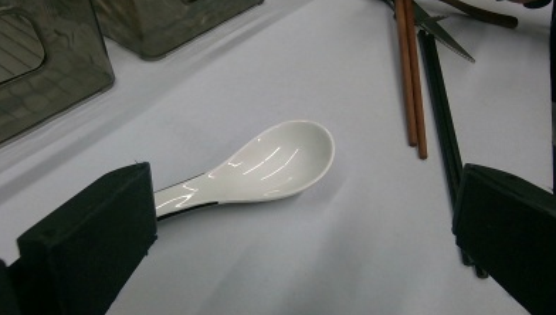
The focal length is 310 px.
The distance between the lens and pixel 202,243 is 14 centimetres.
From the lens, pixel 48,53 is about 15 centimetres away.
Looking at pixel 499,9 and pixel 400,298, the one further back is pixel 499,9.
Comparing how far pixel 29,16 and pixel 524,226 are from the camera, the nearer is pixel 524,226.
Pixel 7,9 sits 13 centimetres from the camera.
